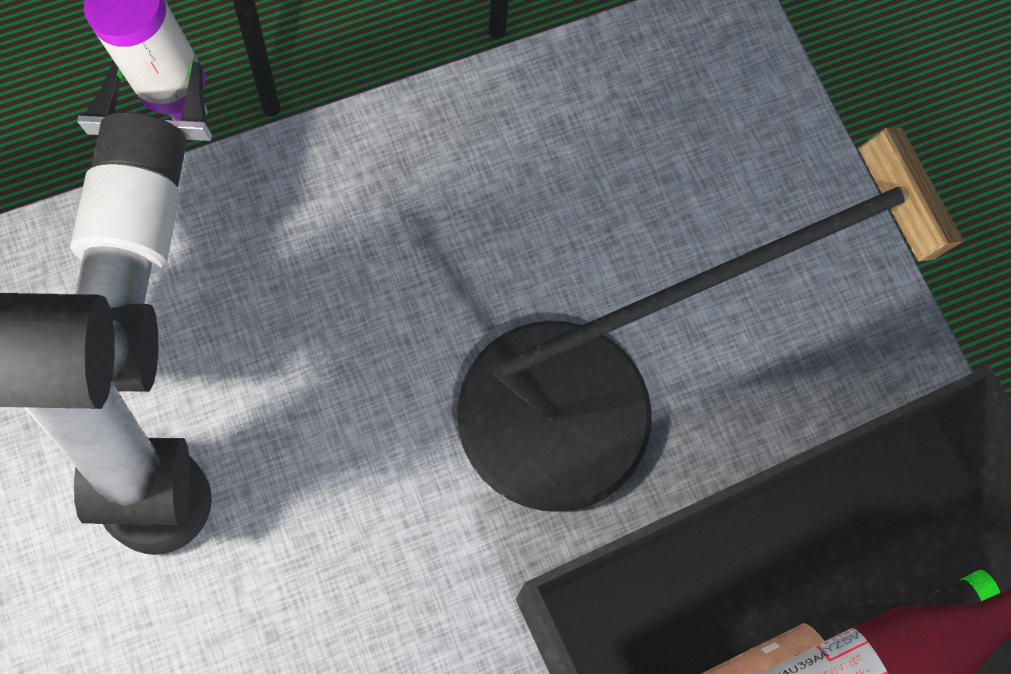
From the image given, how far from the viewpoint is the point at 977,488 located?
1107mm

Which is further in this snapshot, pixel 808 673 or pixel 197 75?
pixel 197 75

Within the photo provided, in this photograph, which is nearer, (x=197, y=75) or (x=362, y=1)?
(x=197, y=75)

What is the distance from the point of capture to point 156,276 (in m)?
1.132

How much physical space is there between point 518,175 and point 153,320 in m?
0.363

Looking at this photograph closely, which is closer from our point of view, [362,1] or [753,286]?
[753,286]

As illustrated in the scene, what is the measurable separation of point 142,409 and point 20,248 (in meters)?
0.183

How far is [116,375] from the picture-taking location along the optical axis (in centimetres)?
94.0

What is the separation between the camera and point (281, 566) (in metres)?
1.064

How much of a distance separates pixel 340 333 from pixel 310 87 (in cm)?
101.7

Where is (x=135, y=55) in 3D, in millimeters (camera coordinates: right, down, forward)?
(-276, -210, 978)

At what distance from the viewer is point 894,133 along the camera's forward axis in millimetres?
891

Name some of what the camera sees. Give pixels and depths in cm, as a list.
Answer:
- bottle [146, 50]: 97.6 cm

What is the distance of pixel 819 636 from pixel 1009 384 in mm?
1103

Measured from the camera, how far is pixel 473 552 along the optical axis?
42.34 inches

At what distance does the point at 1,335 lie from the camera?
0.712 m

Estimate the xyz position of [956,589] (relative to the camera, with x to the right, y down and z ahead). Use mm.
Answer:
(356, 200, 1034)

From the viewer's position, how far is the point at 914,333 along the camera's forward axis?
1.152 m
